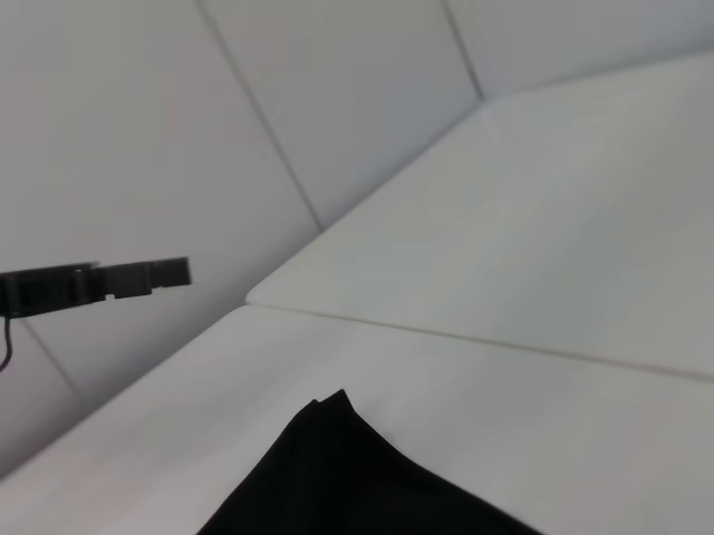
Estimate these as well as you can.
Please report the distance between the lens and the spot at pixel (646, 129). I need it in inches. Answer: 30.5 inches or so.
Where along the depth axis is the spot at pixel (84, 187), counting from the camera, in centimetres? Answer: That's 80.2 centimetres.
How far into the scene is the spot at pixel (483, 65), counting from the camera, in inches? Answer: The spot at pixel (483, 65) sits about 44.2 inches away.
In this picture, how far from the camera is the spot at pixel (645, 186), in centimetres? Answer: The depth is 66.4 centimetres.
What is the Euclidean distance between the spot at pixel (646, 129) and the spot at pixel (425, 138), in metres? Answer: They're about 0.403 metres apart.
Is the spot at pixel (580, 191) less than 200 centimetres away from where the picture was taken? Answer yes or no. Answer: yes
